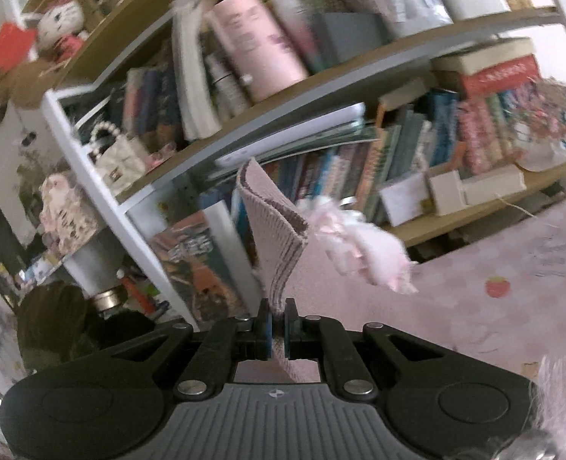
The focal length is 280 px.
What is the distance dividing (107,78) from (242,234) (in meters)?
0.475

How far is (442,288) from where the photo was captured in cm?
35.8

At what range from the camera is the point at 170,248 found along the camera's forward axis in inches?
19.64

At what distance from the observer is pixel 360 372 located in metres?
0.060

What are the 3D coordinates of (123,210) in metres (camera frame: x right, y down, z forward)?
(-0.312, -0.040, 0.492)

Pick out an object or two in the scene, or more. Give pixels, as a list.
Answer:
- raised sleeve (275,228)

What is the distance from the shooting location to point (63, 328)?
51.6 centimetres

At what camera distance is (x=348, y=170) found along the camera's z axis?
479mm

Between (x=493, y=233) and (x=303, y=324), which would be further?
(x=493, y=233)

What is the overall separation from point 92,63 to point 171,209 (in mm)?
410

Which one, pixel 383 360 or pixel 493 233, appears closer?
pixel 383 360

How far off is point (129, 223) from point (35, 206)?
83.2cm

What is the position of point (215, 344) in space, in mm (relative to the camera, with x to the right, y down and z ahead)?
(-19, 32, 73)

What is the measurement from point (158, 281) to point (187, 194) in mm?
288

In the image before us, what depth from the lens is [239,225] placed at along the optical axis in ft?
1.761

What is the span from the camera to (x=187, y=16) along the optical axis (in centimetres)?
29.9

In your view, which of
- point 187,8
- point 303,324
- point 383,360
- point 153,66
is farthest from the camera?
point 153,66

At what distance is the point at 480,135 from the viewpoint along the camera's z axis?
0.394 meters
